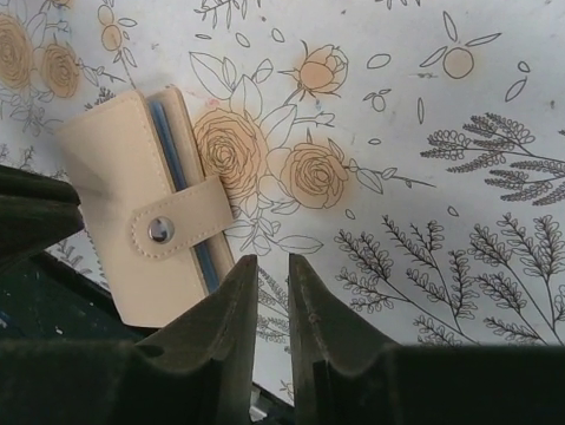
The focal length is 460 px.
[INFO] depth of point (434, 270): 7 in
[INFO] closer: point (166, 128) or point (260, 10): point (260, 10)
[INFO] sensor-to-point (311, 124) distance: 7 in
[INFO] measured depth of point (459, 252): 6 in
[INFO] viewer distance to point (424, 4): 6 in
[INFO] camera range to point (408, 103): 6 in
